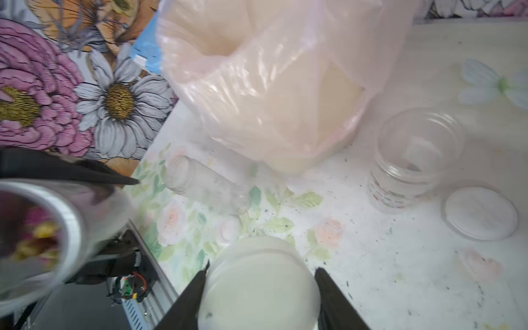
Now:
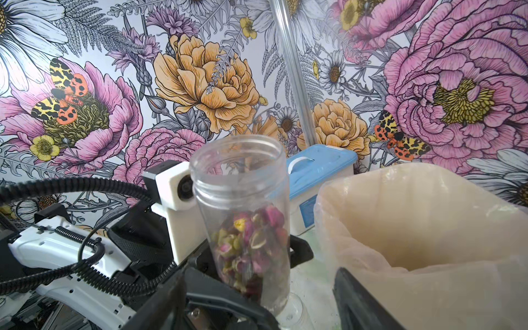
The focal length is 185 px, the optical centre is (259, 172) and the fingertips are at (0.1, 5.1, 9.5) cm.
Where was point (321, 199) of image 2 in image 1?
[163, 24]
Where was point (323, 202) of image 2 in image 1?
[166, 27]
